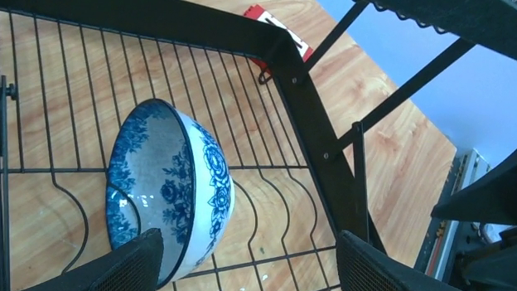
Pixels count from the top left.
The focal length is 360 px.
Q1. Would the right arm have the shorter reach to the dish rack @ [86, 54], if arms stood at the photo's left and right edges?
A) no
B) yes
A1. A

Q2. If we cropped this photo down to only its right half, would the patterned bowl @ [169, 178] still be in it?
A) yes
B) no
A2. B

